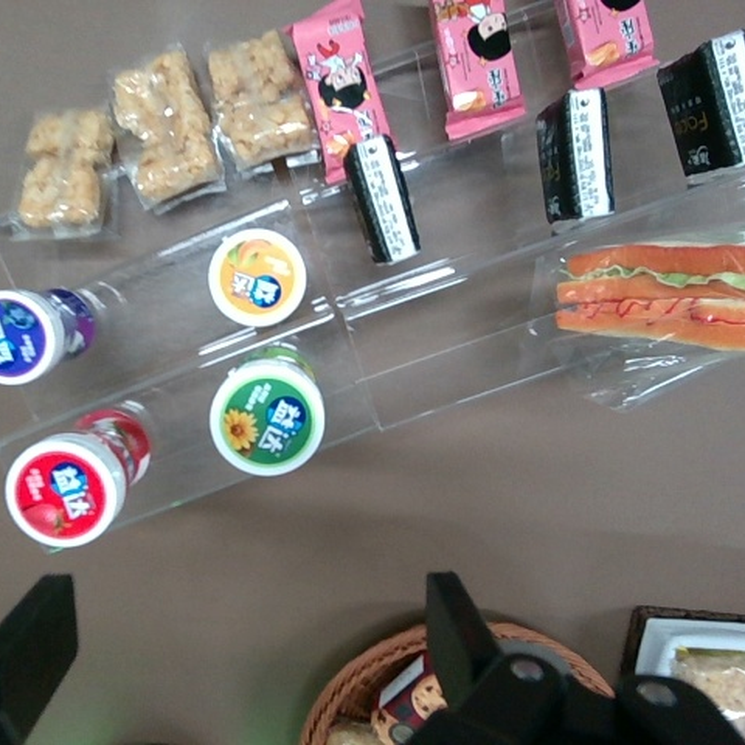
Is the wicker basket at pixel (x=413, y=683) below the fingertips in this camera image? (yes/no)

yes

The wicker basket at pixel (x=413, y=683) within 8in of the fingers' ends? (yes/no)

no

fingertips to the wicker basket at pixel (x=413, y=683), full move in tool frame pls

4.1in to the right, 9.4in down, 11.8in forward

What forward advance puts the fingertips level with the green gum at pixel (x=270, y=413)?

5.2in

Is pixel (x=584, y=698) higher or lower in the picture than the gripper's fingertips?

lower

